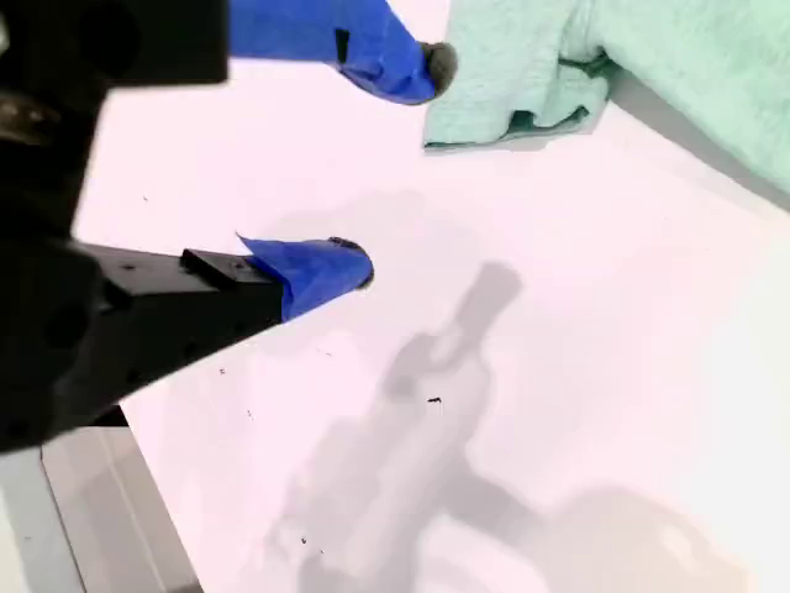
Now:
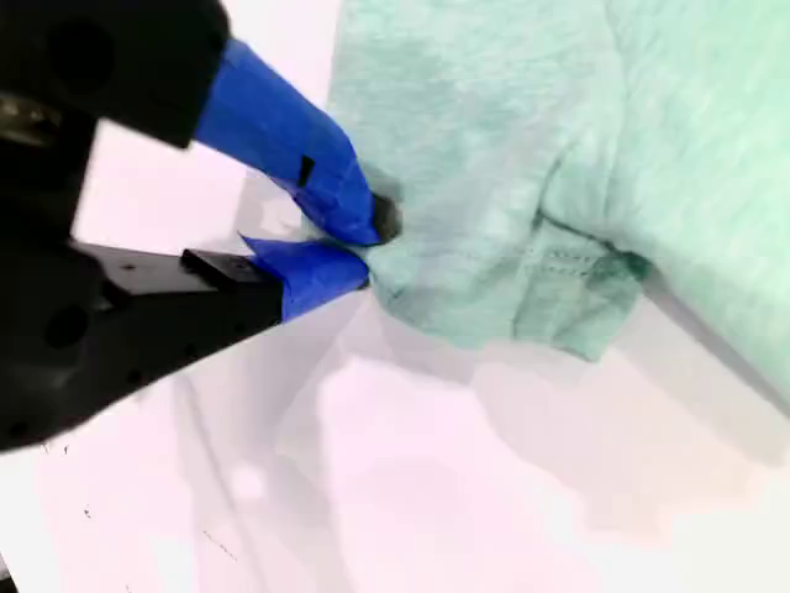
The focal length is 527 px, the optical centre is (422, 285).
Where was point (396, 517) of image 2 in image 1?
[401, 329]
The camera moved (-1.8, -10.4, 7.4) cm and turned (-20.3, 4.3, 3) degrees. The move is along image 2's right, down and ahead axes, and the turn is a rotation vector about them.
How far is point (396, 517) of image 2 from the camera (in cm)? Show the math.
Match in image 1: (401, 329)
Lens distortion: too large to triangulate
Depth by eye: about 11.4 cm
